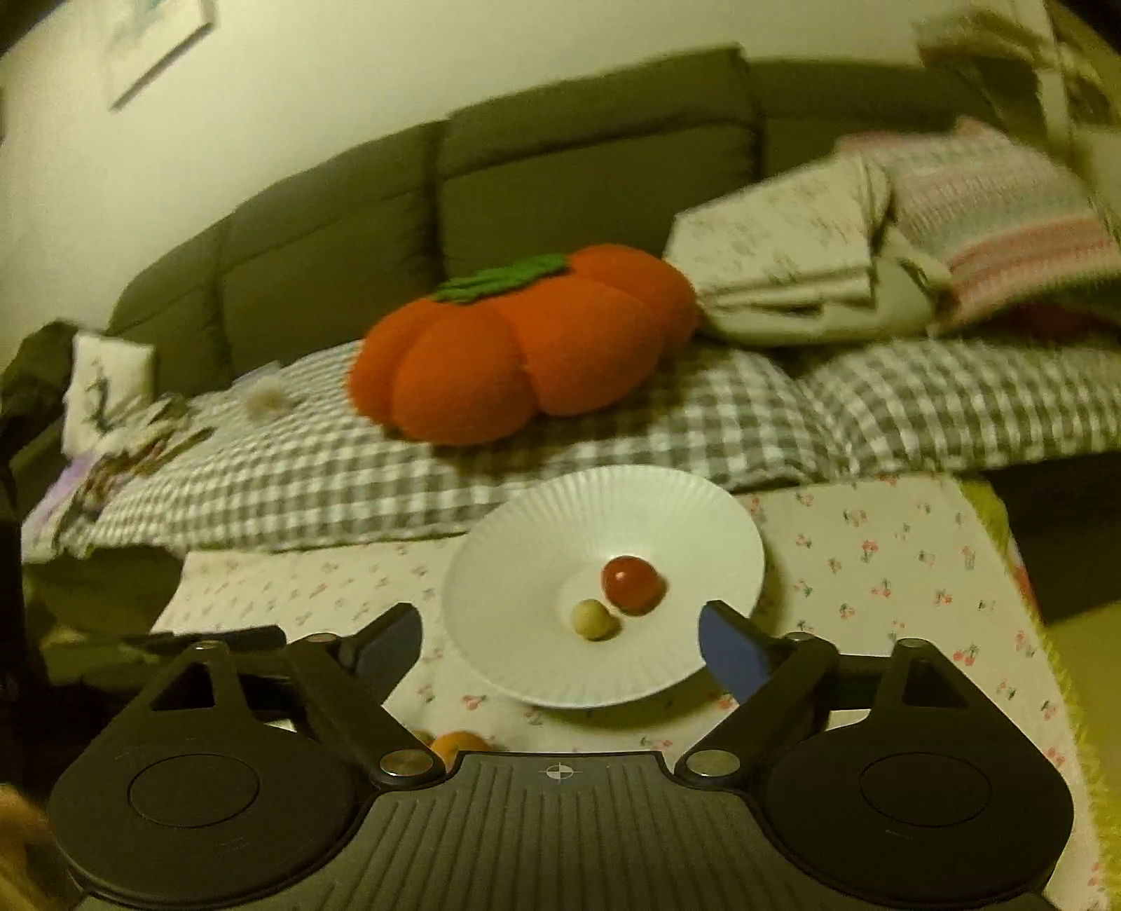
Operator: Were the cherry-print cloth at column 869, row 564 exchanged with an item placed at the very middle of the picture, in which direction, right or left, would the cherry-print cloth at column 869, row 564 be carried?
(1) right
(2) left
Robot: 2
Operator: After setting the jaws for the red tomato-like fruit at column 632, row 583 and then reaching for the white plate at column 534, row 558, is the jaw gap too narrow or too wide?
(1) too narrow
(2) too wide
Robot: 1
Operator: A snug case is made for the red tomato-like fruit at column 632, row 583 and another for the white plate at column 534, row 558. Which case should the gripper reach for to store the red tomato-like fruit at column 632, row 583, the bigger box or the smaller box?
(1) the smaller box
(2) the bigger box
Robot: 1
